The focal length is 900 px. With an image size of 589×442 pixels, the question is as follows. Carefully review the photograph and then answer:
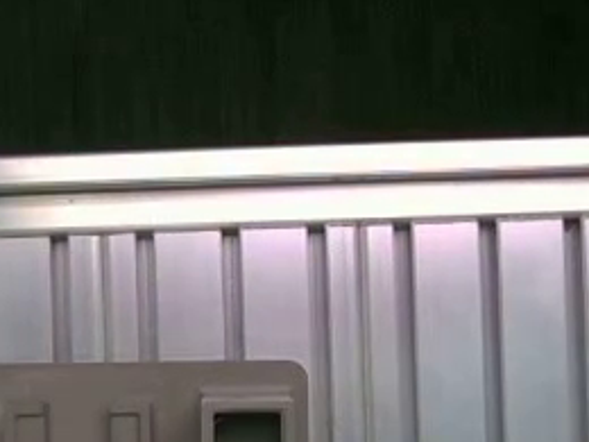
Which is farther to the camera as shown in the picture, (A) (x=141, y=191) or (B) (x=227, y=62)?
(B) (x=227, y=62)

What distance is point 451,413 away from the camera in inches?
16.33

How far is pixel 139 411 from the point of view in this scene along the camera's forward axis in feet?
1.273

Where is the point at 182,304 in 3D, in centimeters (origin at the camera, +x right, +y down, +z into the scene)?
(-5.2, 3.9, 41.1)

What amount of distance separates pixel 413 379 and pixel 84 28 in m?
0.992

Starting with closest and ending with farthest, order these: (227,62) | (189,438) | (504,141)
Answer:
(189,438) → (504,141) → (227,62)

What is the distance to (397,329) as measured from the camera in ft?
1.369

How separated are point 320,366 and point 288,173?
90 millimetres

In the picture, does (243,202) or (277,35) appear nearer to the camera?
(243,202)

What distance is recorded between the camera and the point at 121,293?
1.341 feet

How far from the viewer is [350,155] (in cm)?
42.2

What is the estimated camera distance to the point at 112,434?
387 mm

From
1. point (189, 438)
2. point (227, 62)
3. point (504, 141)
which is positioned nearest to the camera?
point (189, 438)

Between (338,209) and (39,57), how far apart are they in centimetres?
96.0

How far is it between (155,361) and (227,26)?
3.099ft

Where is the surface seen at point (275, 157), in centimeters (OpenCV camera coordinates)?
(-0.9, -2.9, 41.8)

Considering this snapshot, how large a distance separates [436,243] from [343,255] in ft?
0.143

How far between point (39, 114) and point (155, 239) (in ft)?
3.007

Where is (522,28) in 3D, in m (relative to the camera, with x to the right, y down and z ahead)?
(0.319, -0.269, 1.315)

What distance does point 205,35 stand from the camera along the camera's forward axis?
1285mm

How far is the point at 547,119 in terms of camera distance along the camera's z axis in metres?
1.307

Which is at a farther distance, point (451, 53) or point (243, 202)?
point (451, 53)

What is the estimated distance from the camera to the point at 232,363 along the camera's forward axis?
0.402m
